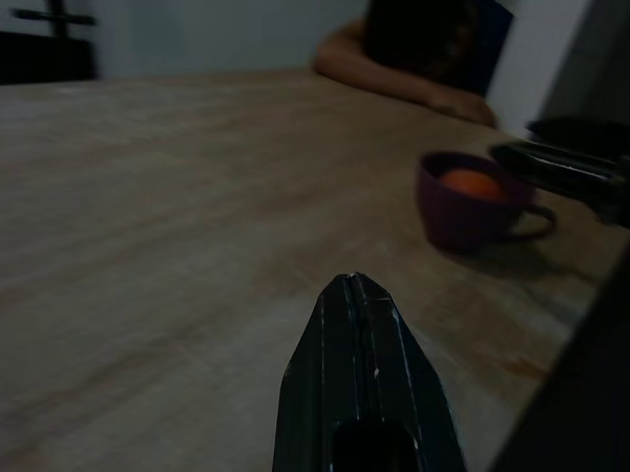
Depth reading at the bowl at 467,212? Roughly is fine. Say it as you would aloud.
thirty-three centimetres
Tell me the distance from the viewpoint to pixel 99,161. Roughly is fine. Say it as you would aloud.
forty-three centimetres
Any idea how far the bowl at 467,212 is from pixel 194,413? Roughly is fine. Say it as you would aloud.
twenty-four centimetres
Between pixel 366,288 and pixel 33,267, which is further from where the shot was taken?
pixel 33,267
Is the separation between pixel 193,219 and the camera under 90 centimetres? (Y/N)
Y
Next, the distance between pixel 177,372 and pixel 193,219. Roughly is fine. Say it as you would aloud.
sixteen centimetres
